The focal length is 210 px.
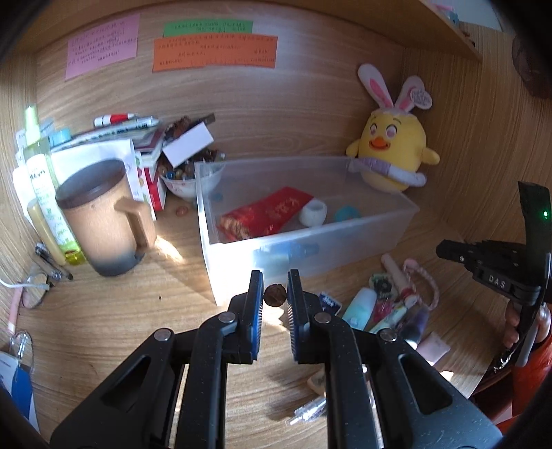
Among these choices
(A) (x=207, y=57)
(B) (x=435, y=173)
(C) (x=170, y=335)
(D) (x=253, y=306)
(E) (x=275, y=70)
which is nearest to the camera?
(C) (x=170, y=335)

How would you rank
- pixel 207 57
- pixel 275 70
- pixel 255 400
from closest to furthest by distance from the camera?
1. pixel 255 400
2. pixel 207 57
3. pixel 275 70

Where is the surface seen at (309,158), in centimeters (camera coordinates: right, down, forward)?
(5.1, -9.9, 31.2)

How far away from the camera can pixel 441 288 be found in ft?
0.722

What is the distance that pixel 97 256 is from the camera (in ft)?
0.542

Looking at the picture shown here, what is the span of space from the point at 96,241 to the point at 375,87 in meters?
0.527

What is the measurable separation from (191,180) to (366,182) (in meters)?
0.266

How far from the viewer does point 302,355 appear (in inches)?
2.56

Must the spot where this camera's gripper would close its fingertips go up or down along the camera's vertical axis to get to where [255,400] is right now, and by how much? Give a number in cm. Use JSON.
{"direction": "down", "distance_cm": 10.6}

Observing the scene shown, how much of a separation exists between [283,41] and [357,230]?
34.1 centimetres

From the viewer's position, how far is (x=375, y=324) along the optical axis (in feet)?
0.592

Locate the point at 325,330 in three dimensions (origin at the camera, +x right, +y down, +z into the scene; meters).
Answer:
(0.018, 0.039, 0.069)

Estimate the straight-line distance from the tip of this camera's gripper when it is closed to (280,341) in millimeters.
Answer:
82

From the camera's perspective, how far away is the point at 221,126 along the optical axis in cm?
34.2

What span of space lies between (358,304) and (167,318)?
19.1 centimetres

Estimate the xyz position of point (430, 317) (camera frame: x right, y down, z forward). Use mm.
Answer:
(184, 112, 186)

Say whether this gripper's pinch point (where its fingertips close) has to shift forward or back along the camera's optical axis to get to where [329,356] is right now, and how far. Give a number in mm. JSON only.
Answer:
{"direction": "back", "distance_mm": 73}

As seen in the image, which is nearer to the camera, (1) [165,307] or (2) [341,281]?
(1) [165,307]

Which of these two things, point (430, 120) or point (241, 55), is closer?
point (241, 55)

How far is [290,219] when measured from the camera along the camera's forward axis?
0.900 ft

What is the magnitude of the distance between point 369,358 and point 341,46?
47.8 centimetres

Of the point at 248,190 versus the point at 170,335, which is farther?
the point at 248,190

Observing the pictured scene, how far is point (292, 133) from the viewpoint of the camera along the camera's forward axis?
0.399 meters

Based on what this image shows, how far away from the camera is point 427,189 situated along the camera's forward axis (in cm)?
38.8

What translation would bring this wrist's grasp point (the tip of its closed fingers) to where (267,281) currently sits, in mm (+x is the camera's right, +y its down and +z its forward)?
(-9, 23, 77)

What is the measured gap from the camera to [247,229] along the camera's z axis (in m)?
0.236

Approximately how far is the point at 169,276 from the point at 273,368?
0.485 feet
